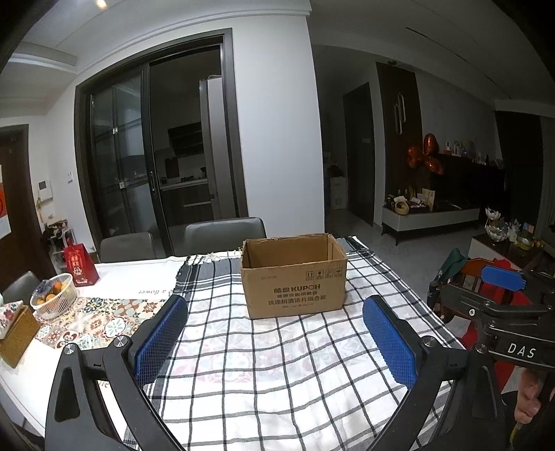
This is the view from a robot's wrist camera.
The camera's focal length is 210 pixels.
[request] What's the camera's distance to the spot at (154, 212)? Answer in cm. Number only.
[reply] 160.4
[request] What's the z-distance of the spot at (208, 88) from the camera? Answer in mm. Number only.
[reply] 1394
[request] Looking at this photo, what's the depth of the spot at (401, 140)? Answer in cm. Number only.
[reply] 214.9
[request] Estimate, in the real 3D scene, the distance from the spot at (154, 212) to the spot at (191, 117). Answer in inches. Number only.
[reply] 91.7
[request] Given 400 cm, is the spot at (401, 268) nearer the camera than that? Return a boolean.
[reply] True
